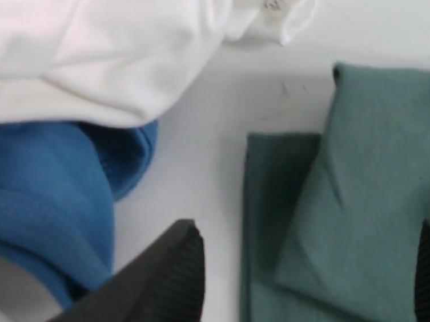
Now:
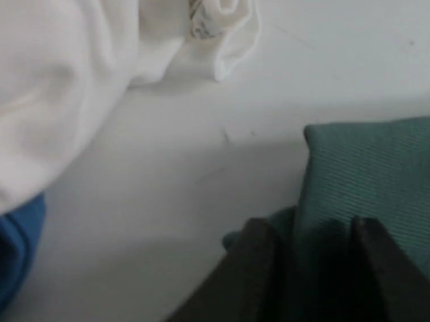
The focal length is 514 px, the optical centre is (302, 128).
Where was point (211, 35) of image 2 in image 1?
[280, 9]
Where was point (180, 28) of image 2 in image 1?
[258, 1]
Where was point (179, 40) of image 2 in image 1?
[256, 10]
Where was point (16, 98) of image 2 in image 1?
[152, 48]
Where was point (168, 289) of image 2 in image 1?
[239, 190]
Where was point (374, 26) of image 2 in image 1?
[407, 8]
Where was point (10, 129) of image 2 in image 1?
[147, 69]
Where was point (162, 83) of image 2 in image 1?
[242, 41]
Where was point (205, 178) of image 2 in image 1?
[268, 116]
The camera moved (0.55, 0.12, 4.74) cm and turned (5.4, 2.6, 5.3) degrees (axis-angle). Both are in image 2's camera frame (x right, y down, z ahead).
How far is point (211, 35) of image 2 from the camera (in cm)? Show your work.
In image 1: (280, 9)
Lens distortion: small
Without the rotation = (280, 9) rotated by (-5.4, -2.6, -5.3) degrees = (249, 62)
Shift in x = 249 - 211 = 38 px
Pixels from centre = 249 - 302 = -53 px
Depth = (focal length * move right - pixels from centre * move ahead) / shift = (514 * 0.55 - (-53) * 4.74) / 38 = (282.7 - (-251.22)) / 38 = 533.92 / 38 = 14.1 cm
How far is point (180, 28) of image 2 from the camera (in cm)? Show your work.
In image 1: (258, 1)
Lens distortion: small
Without the rotation = (258, 1) rotated by (-5.4, -2.6, -5.3) degrees = (226, 56)
Shift in x = 226 - 180 = 46 px
Pixels from centre = 226 - 302 = -76 px
Depth = (focal length * move right - pixels from centre * move ahead) / shift = (514 * 0.55 - (-76) * 4.74) / 46 = (282.7 - (-360.24)) / 46 = 642.94 / 46 = 14.0 cm
